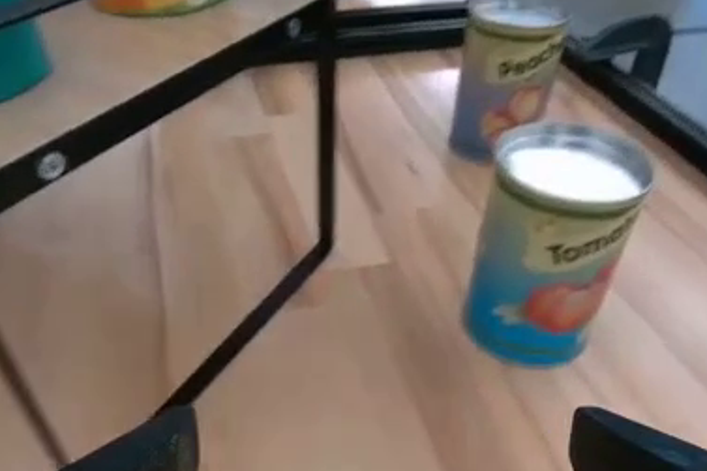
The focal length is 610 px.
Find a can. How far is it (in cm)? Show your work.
Location: (572, 171)
Opposite edges: (498, 355), (588, 128)
Size in pixels = √((588 - 498)² + (355 - 128)²) = 244 px
Actual size ≈ 11.5 cm
Depth = focal length · actual size / size in pixels = 610 · 11.5 / 244 = 28.8 cm
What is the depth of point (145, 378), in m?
0.302
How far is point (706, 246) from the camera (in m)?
0.384
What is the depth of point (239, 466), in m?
0.267
